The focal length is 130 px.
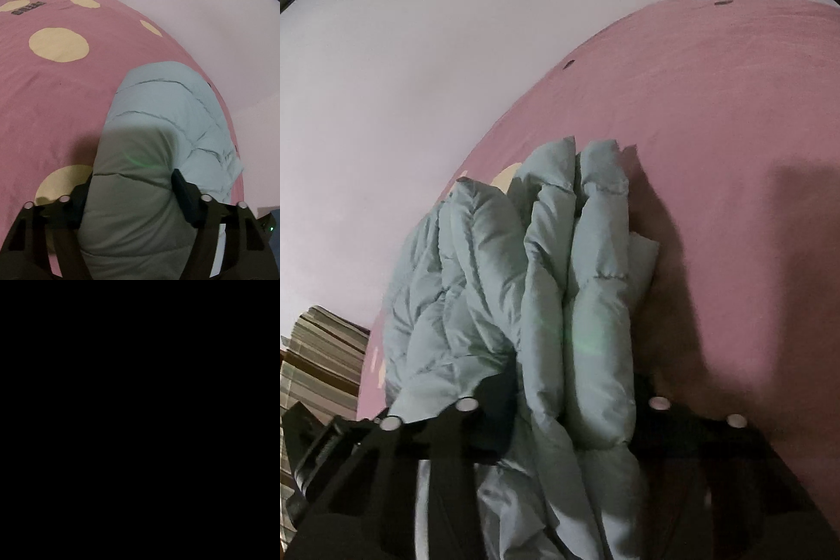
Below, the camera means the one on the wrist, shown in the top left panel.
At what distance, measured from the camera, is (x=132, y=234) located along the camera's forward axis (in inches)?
2.45

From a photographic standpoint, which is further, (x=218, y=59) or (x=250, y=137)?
(x=250, y=137)

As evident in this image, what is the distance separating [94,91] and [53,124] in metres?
0.06

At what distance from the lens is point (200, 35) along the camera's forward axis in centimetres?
44.8

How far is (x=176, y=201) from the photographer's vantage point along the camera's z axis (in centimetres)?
8.9

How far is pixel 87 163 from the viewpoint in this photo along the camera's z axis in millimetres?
112

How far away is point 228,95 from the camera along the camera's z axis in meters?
0.71

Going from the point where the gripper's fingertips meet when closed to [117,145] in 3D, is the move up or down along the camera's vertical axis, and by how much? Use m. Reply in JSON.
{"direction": "up", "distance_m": 0.030}

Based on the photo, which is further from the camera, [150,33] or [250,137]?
[250,137]

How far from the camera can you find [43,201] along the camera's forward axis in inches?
3.00

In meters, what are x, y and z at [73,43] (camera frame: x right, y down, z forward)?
(-0.097, -0.143, 0.140)

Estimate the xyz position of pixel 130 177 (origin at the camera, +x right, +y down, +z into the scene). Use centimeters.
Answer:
(-0.6, 2.4, 8.5)

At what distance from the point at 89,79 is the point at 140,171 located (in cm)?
12.4

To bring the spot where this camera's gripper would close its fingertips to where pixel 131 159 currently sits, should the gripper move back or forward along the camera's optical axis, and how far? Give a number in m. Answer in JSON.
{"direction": "back", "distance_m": 0.039}

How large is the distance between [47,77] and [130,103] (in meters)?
0.10

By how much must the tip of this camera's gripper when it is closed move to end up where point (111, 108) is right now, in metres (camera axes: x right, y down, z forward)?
(-0.027, -0.069, 0.009)

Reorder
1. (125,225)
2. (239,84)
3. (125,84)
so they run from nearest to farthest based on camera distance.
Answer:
(125,225) < (125,84) < (239,84)

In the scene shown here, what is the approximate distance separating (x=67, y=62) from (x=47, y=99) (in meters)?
0.06

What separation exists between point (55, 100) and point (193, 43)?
2.248 ft

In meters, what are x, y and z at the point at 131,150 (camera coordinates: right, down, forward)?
(-0.006, 0.008, 0.096)

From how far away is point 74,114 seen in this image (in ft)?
0.39

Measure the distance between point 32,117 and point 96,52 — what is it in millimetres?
136

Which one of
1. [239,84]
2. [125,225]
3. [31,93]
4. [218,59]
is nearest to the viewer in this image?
[125,225]

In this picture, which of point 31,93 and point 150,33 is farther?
point 150,33

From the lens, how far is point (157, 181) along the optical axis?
9.0cm

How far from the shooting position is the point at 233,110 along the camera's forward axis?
2.642ft

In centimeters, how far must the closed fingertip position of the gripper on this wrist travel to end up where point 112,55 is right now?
17.9
